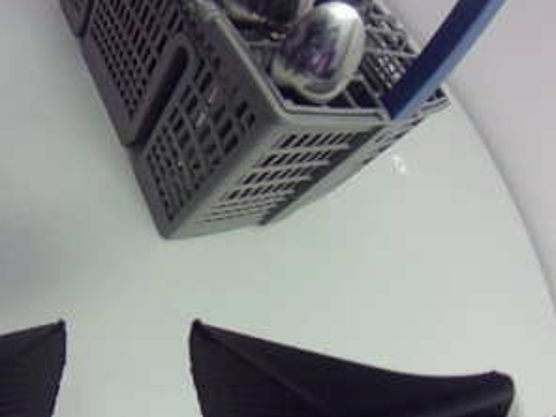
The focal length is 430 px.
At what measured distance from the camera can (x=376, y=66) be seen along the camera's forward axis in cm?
19.4

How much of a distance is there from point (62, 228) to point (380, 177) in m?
0.269

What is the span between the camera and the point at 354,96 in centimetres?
18.3

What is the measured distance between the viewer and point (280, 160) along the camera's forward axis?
18.7cm

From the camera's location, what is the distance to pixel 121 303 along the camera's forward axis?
19.9 centimetres

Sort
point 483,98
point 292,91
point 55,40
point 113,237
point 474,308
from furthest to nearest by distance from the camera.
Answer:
point 483,98
point 474,308
point 55,40
point 113,237
point 292,91

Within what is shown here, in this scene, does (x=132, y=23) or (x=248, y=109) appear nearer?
(x=248, y=109)

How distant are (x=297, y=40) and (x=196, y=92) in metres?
0.056

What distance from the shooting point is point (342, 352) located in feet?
0.873

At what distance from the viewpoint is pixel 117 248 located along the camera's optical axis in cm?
21.1

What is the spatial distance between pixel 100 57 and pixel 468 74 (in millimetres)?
542

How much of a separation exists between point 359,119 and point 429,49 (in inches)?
1.70

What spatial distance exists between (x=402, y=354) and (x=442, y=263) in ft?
0.363

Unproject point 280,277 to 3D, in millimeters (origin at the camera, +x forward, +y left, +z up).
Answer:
(263, -3, -42)

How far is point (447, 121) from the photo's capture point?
53.0 cm

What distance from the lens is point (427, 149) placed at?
452 mm

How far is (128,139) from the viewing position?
23.3cm

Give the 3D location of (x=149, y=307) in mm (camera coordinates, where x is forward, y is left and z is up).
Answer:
(207, 64, -51)

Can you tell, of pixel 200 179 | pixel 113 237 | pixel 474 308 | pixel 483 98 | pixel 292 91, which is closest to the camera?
pixel 292 91

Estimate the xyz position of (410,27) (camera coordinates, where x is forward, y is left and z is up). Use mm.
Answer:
(624, -231, 280)

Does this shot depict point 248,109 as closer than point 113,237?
Yes

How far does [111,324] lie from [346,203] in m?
0.201
